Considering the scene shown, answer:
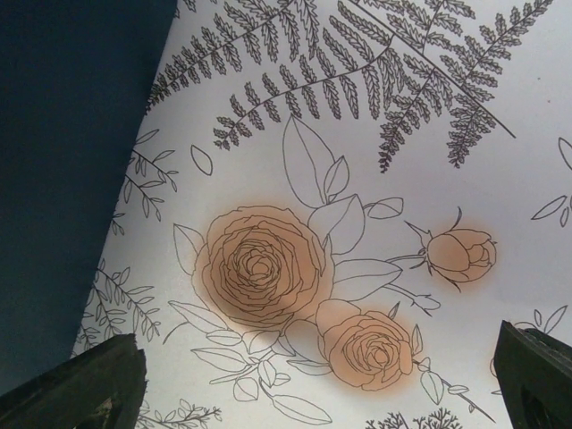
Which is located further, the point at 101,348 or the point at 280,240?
the point at 280,240

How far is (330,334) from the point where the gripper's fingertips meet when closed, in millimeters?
21

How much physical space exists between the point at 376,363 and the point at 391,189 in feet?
0.177

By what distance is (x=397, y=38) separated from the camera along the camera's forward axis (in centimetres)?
9.5

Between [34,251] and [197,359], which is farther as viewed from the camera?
[197,359]

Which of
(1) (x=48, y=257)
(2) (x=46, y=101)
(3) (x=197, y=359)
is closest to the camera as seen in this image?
(2) (x=46, y=101)

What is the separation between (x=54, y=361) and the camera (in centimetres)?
12.2

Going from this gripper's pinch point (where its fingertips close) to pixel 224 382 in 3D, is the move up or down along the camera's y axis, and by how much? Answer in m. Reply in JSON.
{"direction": "down", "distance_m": 0.019}

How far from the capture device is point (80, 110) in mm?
85

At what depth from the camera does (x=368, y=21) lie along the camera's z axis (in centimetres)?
9.5

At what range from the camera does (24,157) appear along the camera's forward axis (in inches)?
2.98

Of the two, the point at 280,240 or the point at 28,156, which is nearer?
the point at 28,156

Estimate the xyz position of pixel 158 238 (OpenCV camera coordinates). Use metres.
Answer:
(-0.037, 0.007, 0.117)

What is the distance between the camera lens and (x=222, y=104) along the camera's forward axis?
0.105 m

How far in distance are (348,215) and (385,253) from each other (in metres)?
0.015

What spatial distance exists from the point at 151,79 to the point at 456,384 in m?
0.125

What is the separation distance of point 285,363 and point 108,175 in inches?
2.95

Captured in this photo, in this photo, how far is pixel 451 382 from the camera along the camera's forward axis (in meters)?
0.113

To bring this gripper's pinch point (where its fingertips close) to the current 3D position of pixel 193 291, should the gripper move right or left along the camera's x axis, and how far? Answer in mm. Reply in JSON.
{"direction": "left", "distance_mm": 38}

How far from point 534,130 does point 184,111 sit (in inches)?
3.66

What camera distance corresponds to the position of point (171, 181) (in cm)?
11.3

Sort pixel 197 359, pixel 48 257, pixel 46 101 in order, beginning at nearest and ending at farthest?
pixel 46 101 < pixel 48 257 < pixel 197 359

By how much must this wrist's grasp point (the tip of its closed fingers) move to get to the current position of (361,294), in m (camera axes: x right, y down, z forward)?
(0.012, -0.011, 0.017)

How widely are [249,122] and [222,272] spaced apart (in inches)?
1.75

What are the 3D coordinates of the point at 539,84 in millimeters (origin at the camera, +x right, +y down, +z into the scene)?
(64, -33, 91)

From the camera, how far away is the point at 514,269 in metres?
0.102

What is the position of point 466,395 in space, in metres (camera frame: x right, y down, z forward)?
(0.056, 0.056, 0.113)
